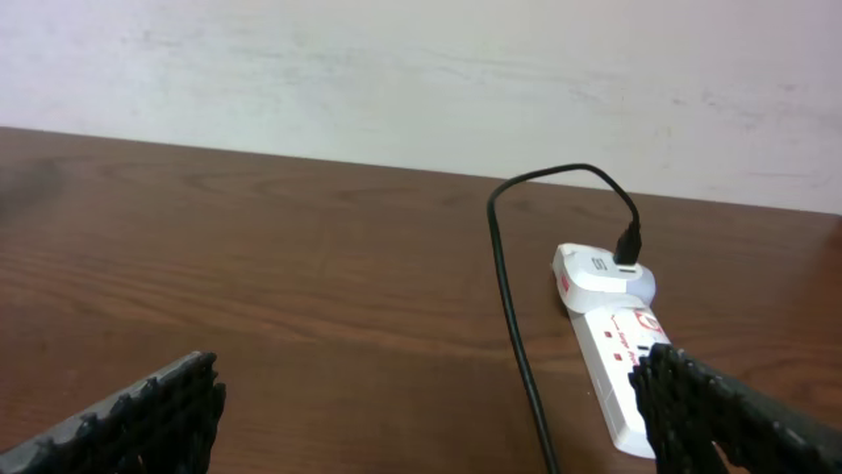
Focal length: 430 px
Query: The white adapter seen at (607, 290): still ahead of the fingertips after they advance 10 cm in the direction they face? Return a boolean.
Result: True
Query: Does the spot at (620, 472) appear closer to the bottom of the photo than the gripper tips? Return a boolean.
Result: True
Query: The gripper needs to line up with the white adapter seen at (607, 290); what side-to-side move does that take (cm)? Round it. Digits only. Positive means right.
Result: 14
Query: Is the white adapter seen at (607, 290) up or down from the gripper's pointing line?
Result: down
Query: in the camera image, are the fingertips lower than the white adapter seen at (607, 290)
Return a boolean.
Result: True
